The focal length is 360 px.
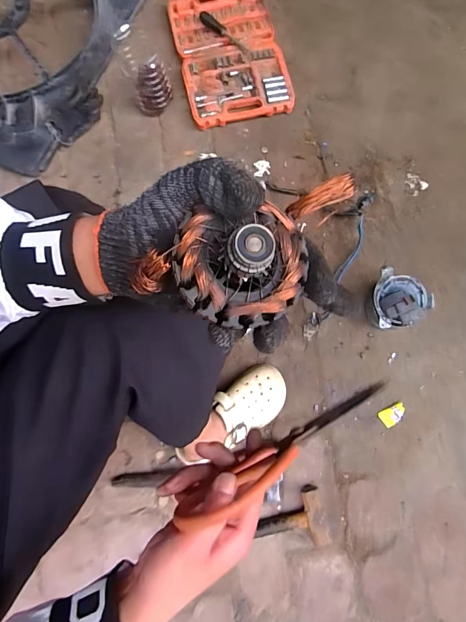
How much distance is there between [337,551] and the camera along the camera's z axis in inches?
27.78

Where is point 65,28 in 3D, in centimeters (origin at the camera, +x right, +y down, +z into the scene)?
(-44.7, -75.3, 96.9)

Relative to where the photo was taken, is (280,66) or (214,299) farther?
(280,66)

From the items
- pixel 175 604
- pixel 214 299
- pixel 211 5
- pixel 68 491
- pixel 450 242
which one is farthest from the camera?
pixel 211 5

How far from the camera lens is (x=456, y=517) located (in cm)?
70.0

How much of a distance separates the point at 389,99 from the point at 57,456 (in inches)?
39.51

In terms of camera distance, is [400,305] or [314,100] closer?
[400,305]

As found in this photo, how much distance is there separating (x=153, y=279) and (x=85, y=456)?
0.910 feet

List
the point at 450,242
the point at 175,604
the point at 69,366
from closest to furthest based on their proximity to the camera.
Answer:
1. the point at 175,604
2. the point at 69,366
3. the point at 450,242

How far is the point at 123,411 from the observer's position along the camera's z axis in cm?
36.7

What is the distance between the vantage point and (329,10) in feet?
3.120

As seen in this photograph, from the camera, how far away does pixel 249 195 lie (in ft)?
0.607

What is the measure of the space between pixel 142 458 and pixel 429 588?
607 millimetres

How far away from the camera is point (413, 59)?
93.9 cm

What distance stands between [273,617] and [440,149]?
41.67 inches

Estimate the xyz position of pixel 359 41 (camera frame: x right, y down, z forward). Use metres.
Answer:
(0.324, -0.693, 0.934)

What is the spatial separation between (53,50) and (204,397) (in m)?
1.046

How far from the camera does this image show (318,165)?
868 mm

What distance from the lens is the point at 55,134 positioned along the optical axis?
33.87 inches

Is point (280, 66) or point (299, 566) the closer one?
point (299, 566)

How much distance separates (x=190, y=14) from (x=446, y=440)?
1168 millimetres

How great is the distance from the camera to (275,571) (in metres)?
0.701

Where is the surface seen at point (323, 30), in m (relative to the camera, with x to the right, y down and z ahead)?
(0.236, -0.726, 0.943)
